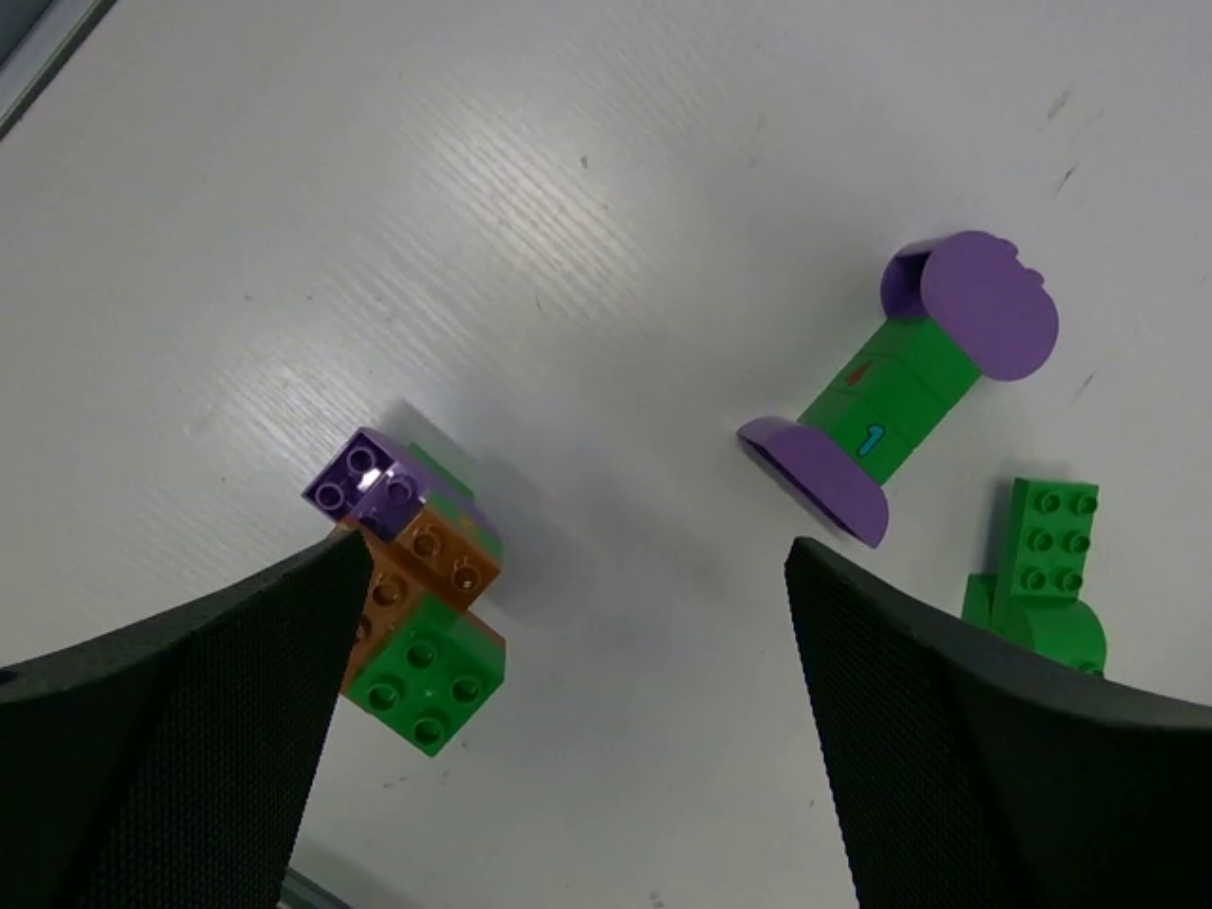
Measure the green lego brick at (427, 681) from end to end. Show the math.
Real size ~ 3.5 cm
Endpoints: (390, 726), (473, 627)
Size in pixels = sqrt((473 - 390)**2 + (726 - 627)**2) = 129 px
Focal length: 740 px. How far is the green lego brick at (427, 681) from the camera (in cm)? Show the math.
Distance from the camera = focal length * real size / size in pixels = 740 * 3.5 / 129 = 20.1 cm
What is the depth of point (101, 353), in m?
0.27
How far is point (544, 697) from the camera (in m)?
0.31
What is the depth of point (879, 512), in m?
0.28
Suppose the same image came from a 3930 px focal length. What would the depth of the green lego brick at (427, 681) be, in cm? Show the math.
Distance from the camera = focal length * real size / size in pixels = 3930 * 3.5 / 129 = 106.6 cm
